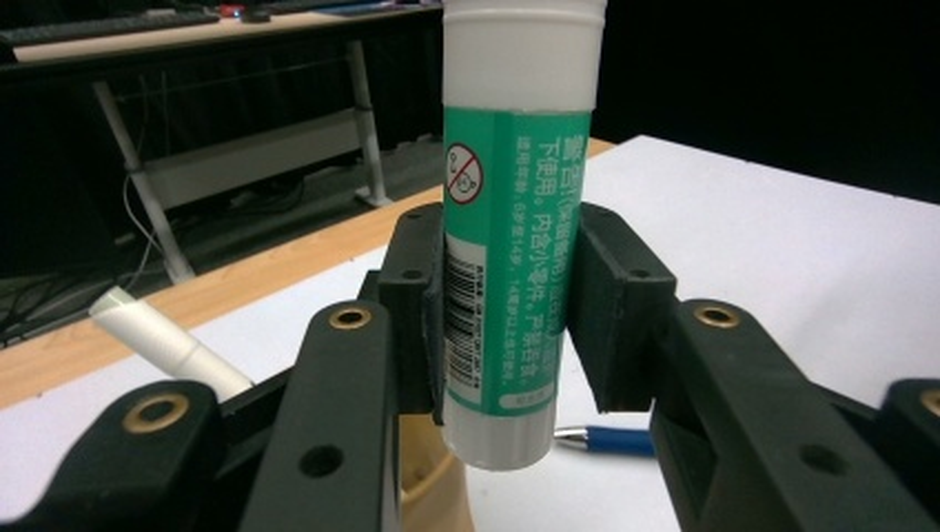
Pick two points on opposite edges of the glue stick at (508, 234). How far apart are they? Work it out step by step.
Actual span ≈ 2.1 cm
Opposite edges: (446, 234), (573, 234)
Apparent span = 573 - 446 = 127 px
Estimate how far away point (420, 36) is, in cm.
218.9
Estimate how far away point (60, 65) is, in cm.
74.7
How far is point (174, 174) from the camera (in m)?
1.420
